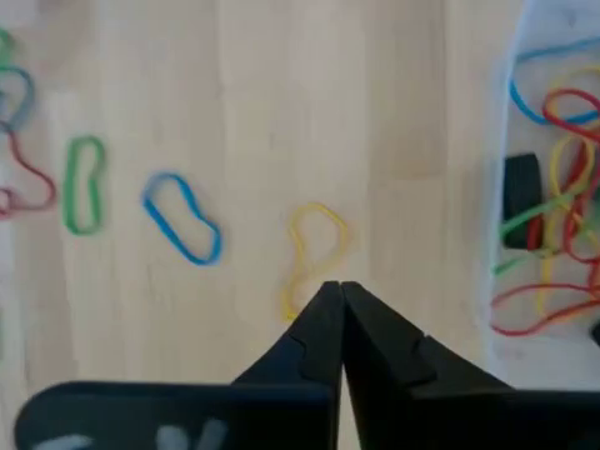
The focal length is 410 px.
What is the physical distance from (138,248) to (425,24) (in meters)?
0.240

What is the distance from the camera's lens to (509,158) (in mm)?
234

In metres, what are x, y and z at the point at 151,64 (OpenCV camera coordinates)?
(-0.101, -0.109, 0.273)

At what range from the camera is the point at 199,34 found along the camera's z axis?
264 millimetres

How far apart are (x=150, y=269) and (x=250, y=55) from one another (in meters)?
0.164

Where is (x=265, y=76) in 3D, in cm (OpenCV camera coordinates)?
(-2.2, -9.5, 25.9)

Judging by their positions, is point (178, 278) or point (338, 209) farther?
point (178, 278)

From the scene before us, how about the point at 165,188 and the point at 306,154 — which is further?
the point at 165,188

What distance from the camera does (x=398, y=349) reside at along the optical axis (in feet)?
0.224

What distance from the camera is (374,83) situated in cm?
24.6

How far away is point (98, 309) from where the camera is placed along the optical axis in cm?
30.6

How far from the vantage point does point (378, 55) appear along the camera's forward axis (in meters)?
0.244

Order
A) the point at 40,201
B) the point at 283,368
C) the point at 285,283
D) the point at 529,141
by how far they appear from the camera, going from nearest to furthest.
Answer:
the point at 283,368
the point at 529,141
the point at 285,283
the point at 40,201

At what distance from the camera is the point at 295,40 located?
0.829ft

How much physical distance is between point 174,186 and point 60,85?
0.115m

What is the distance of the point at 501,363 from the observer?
25.1 centimetres

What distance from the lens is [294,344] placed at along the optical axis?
69mm

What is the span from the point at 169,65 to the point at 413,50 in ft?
0.518

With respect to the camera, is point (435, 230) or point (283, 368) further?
point (435, 230)

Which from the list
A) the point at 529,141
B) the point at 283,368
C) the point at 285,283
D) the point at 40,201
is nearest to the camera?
the point at 283,368

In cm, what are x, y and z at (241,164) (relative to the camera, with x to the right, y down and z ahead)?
(-3.9, -4.0, 26.9)

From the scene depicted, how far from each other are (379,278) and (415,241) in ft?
0.106
